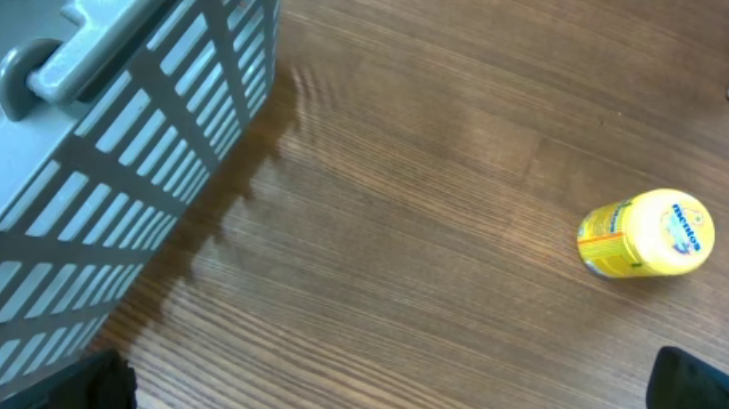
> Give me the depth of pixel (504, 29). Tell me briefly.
The estimated depth of pixel (504, 29) from the camera is 44.5 cm.
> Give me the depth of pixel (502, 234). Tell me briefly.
The estimated depth of pixel (502, 234) from the camera is 41.2 cm.
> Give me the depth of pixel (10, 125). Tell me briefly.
The estimated depth of pixel (10, 125) from the camera is 12.5 cm.
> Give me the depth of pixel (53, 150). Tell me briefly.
The estimated depth of pixel (53, 150) from the camera is 12.8 cm.
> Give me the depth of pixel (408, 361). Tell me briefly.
The estimated depth of pixel (408, 361) from the camera is 38.9 cm.
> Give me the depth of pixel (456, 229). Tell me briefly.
The estimated depth of pixel (456, 229) from the camera is 41.0 cm.
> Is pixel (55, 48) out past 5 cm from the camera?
Yep
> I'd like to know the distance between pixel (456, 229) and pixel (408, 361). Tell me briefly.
Measured in 3D, the distance from pixel (456, 229) to pixel (408, 361) is 10.8 cm.
